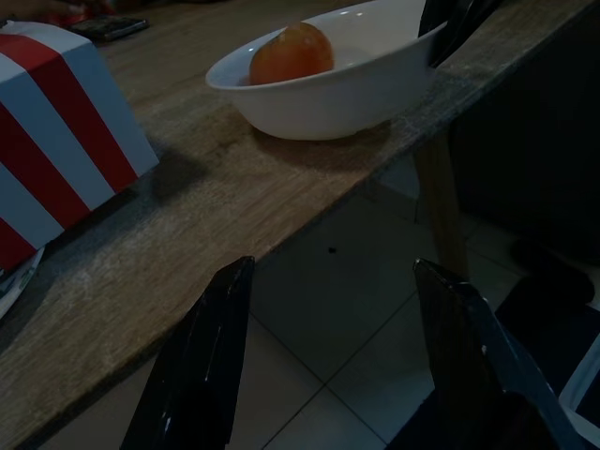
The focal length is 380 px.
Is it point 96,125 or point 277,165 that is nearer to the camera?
point 96,125

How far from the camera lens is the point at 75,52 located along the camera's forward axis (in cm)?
17.8

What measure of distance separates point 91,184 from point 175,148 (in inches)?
2.95

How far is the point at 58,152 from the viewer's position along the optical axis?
18.9cm

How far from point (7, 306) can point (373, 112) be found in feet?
0.685

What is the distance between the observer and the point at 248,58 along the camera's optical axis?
0.283 metres

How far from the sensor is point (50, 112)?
0.179 metres

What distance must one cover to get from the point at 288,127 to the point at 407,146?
7.4 centimetres

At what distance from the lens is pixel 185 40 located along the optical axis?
0.483 metres

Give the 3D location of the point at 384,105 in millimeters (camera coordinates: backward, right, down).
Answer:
(-218, 45, -68)

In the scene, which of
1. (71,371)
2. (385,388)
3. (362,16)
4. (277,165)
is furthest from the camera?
(385,388)

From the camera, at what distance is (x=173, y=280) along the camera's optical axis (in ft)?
0.590

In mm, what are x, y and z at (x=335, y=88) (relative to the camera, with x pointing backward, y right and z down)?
(-199, 16, -71)

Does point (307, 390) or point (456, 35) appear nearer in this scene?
point (456, 35)

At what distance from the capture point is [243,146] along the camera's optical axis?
0.260 m

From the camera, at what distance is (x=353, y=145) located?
9.48 inches

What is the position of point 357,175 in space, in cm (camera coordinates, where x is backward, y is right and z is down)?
(-21.8, 3.0, -2.8)

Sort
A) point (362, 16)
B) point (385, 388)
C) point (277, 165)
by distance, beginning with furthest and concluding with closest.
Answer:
point (385, 388)
point (362, 16)
point (277, 165)

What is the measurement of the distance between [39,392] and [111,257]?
7.0 cm

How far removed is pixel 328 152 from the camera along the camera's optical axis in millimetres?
239

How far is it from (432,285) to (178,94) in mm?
323

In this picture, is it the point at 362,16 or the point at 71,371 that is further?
the point at 362,16

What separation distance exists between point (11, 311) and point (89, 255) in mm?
42
